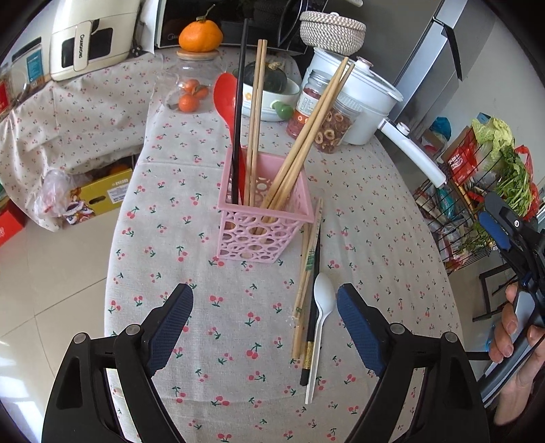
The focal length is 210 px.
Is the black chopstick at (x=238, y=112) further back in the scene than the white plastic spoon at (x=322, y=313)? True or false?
false
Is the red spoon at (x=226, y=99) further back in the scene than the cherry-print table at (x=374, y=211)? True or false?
false
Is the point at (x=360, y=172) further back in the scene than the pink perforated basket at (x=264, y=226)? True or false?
true
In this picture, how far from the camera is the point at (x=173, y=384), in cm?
14.6cm
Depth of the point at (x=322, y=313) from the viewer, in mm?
219mm
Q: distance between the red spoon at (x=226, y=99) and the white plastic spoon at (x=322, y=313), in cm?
24.2cm
